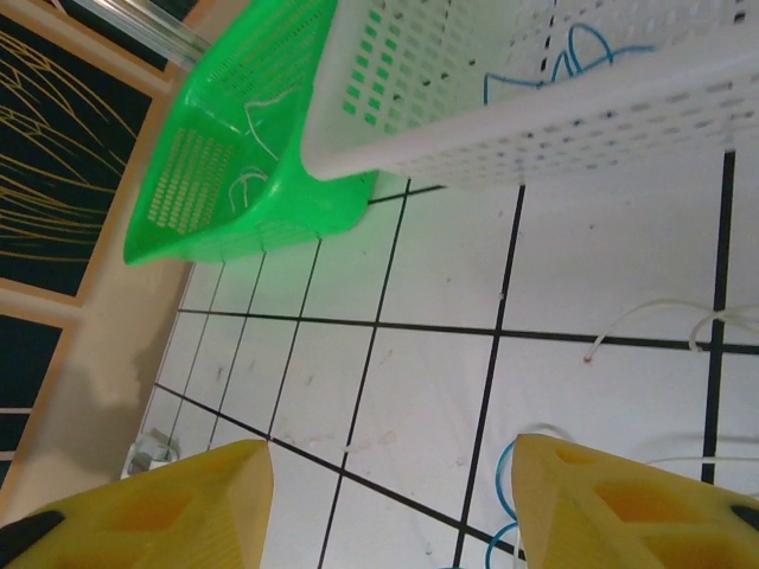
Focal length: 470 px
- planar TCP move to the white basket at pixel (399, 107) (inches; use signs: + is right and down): [0, -2]
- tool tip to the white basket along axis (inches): 9
